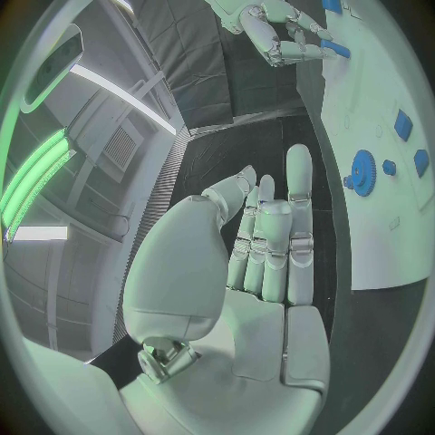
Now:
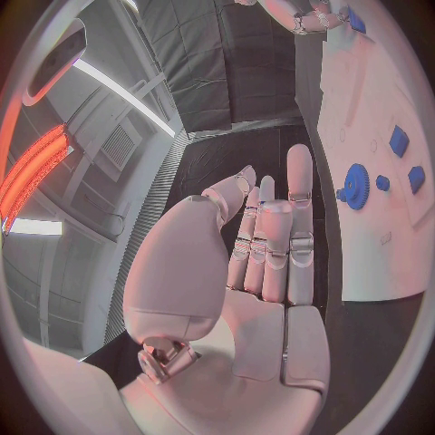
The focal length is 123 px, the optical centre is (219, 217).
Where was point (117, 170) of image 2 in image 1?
[120, 171]
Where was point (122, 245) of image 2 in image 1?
[128, 244]
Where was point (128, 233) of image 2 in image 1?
[133, 233]
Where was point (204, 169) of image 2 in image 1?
[207, 164]
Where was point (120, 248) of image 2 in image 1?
[126, 248]
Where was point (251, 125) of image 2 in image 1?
[253, 118]
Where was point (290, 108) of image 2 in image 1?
[292, 98]
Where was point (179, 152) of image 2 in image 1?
[181, 150]
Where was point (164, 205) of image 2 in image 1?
[168, 203]
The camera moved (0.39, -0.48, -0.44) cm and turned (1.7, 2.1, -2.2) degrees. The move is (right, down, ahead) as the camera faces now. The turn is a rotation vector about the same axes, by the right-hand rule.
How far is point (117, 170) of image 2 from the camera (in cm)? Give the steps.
Same point in image 1: (120, 171)
Lens distortion: too large to triangulate
Estimated depth ≈ 131.3 cm
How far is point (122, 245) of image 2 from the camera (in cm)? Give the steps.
Same point in image 1: (128, 244)
Lens distortion: too large to triangulate
Estimated depth ≈ 110.5 cm
